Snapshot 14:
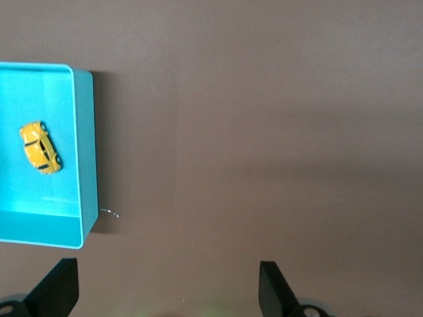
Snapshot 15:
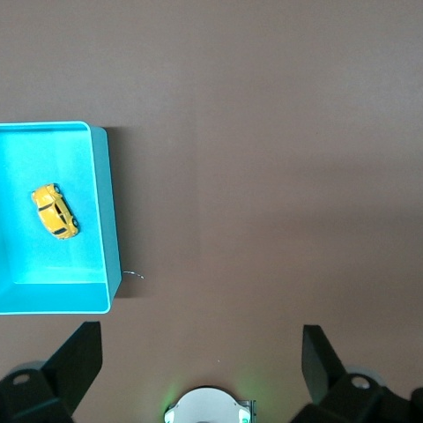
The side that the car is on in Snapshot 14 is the left.
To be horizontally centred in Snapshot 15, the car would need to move right.
